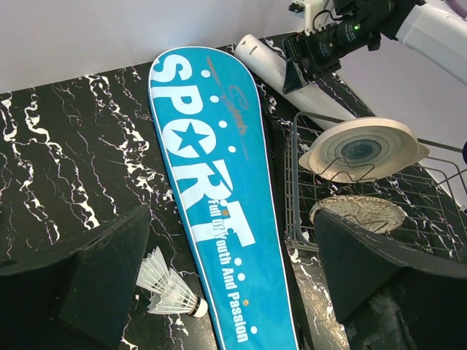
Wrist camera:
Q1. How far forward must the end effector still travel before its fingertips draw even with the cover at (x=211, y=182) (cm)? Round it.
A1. about 25 cm

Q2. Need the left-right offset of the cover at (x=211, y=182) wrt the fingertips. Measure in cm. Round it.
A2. 4 cm left

